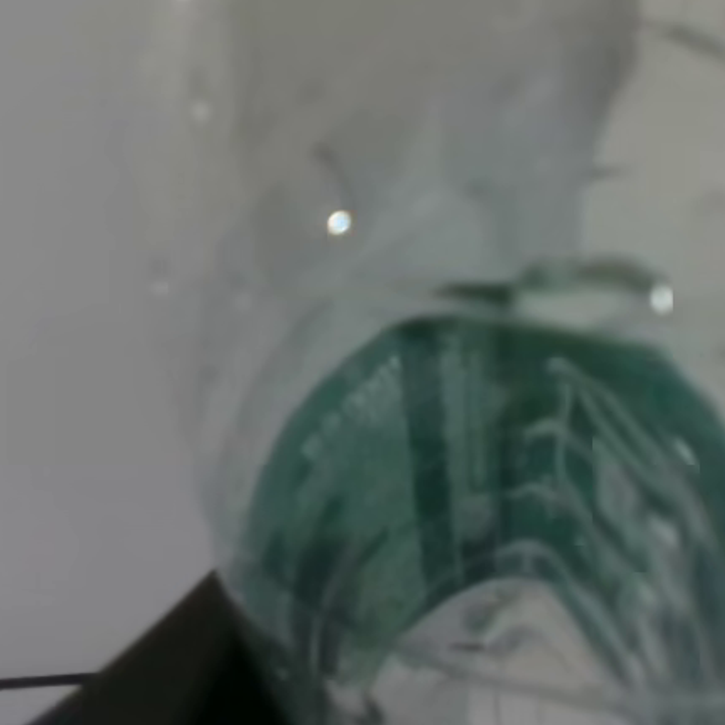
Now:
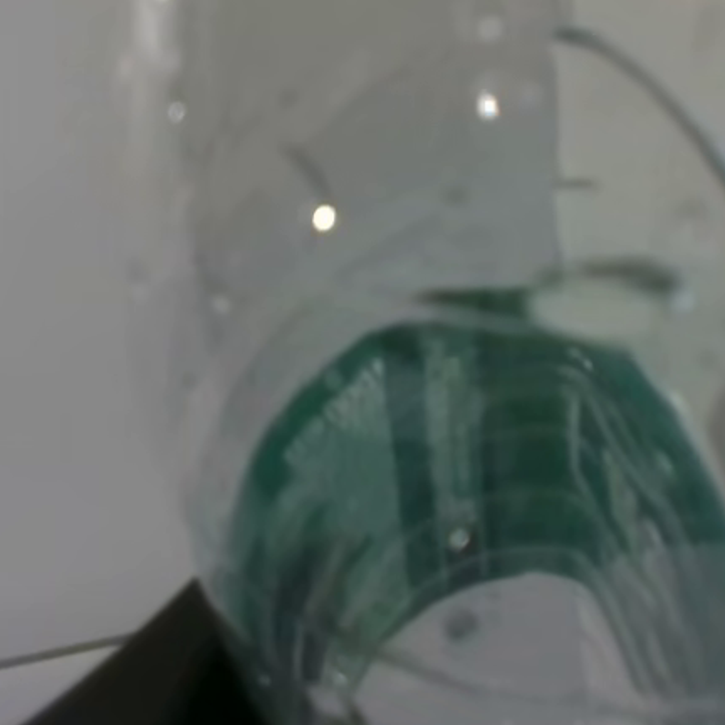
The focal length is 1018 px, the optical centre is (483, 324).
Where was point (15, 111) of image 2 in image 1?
out of view
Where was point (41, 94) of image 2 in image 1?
out of view
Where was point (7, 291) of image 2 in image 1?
out of view
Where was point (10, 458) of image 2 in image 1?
out of view
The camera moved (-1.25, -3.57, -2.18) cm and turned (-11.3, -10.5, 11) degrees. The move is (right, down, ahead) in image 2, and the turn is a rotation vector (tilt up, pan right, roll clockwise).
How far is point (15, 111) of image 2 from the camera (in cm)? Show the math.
In image 1: out of view, so can't triangulate
Depth by eye ~ 19.9 cm
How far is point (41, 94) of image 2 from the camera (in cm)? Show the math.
In image 1: out of view, so can't triangulate
Depth by eye ~ 19.9 cm
